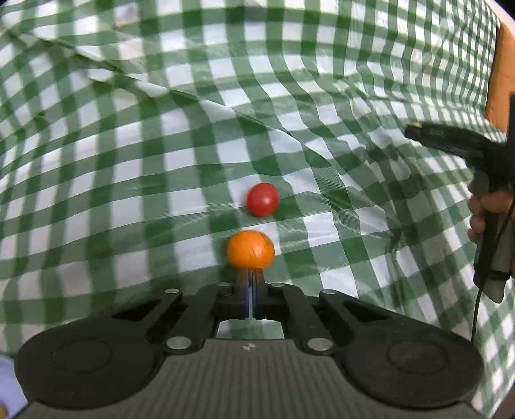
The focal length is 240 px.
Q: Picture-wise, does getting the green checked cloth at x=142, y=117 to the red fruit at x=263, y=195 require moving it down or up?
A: down
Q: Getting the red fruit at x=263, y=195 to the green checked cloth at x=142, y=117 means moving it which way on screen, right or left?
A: left
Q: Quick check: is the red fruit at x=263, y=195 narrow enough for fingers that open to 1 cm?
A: no
